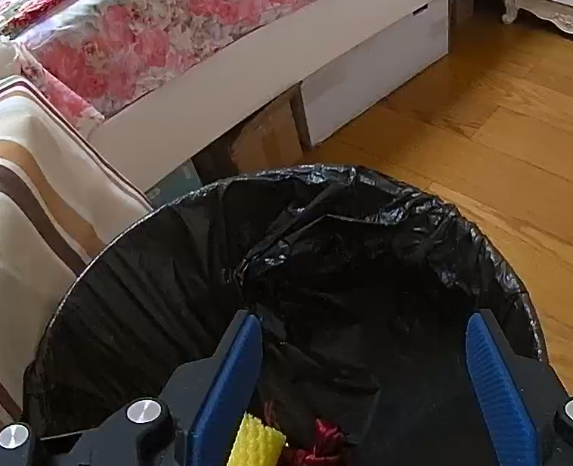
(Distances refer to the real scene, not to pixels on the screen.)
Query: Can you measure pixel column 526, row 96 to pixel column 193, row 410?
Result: 137.9cm
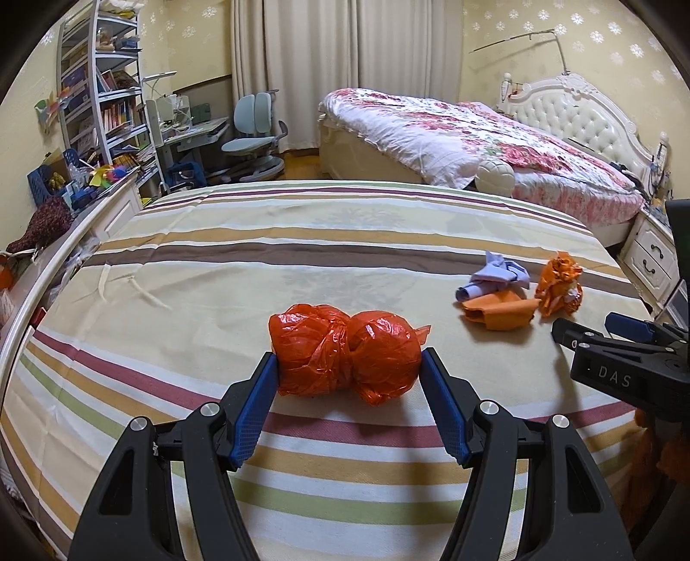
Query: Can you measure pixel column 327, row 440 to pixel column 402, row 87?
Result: 307.9cm
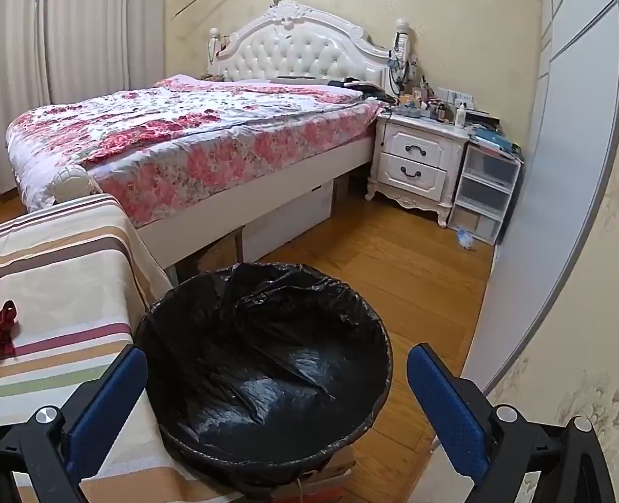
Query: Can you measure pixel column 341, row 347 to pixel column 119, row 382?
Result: 32.6cm
